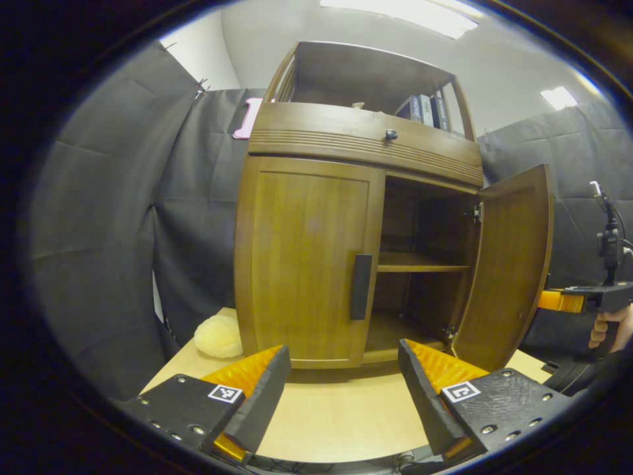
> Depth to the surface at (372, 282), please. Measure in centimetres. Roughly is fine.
38
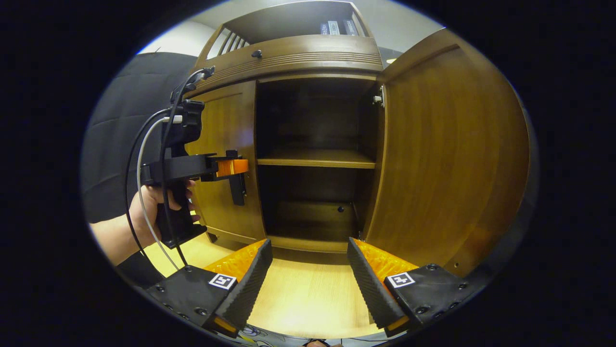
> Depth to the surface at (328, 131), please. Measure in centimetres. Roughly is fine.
62
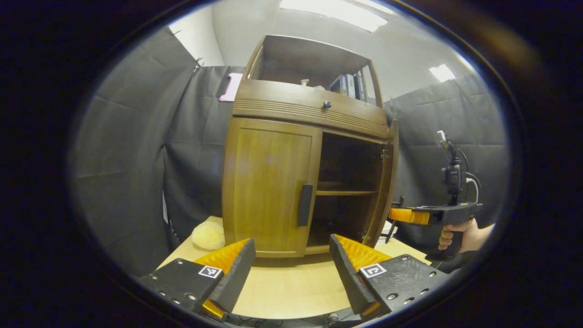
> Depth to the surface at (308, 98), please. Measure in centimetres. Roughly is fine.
41
